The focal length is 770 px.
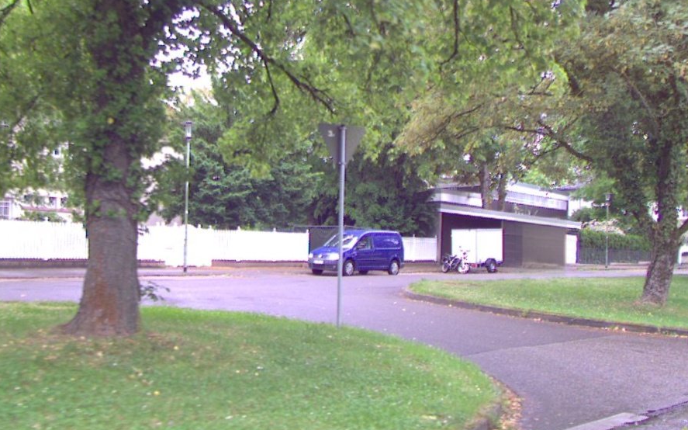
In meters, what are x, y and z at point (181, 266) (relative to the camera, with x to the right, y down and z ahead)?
(-6.28, 1.93, 29.27)

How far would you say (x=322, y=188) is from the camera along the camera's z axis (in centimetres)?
4105

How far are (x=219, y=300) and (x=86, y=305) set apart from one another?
23.7 ft

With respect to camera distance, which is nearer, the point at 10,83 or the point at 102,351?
the point at 102,351

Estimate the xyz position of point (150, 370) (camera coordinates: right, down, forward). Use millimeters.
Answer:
(-1883, 1452, 7237)

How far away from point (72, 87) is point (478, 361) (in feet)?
20.5

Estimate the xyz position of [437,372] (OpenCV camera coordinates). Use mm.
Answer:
(1018, 1690, 8763)

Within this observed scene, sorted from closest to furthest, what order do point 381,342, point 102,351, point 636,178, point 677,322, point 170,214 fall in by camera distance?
point 102,351 < point 381,342 < point 677,322 < point 636,178 < point 170,214

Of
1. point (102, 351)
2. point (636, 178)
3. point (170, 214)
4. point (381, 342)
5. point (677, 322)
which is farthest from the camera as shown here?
point (170, 214)

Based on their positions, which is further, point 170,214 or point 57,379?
point 170,214

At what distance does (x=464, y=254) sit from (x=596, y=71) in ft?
60.0

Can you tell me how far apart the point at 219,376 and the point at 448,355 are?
141 inches

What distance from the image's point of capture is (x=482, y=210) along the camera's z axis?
1878 inches

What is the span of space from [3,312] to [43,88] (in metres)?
3.54

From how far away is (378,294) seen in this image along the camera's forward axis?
19654 mm

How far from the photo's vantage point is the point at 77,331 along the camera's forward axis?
814 centimetres

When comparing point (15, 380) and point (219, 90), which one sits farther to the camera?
point (219, 90)

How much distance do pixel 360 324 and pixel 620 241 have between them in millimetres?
57126

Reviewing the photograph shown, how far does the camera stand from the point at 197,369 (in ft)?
24.8

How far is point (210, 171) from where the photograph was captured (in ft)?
103

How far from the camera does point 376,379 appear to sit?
25.5 ft

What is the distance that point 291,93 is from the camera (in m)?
12.8

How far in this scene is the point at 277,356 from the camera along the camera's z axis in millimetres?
8737
